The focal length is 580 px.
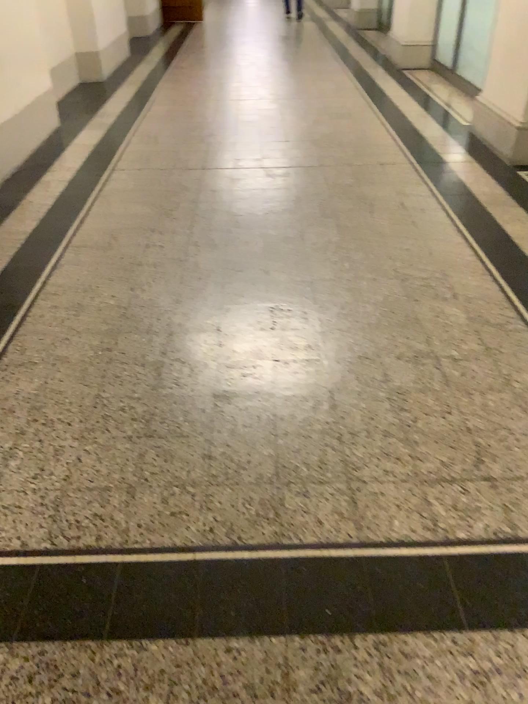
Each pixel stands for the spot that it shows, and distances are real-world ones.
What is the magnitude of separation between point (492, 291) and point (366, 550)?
4.87ft

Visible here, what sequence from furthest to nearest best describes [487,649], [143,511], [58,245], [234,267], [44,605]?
[58,245]
[234,267]
[143,511]
[44,605]
[487,649]

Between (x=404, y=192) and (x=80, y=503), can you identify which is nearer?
(x=80, y=503)

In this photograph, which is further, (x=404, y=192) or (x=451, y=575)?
(x=404, y=192)

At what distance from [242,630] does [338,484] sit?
0.50 m

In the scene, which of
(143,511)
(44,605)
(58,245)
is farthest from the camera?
(58,245)

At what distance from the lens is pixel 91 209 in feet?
11.1

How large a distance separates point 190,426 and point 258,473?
0.29m

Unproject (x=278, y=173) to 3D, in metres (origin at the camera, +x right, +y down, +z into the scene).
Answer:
(0.10, -1.13, 3.85)

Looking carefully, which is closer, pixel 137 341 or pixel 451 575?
pixel 451 575

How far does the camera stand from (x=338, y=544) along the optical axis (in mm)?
1486

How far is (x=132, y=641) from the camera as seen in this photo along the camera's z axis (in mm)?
1289

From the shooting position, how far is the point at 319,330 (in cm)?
230

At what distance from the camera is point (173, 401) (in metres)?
1.95

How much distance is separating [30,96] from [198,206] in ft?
5.60

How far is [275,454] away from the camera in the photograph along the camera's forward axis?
68.9 inches

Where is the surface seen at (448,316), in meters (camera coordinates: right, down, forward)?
(0.75, -0.11, 2.37)

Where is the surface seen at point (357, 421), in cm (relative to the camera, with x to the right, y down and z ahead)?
(30, 24, 187)

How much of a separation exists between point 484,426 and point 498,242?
1.42 m

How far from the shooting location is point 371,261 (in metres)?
2.79

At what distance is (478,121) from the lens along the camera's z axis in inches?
166

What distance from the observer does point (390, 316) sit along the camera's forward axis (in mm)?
2373

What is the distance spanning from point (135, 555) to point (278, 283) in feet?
4.80
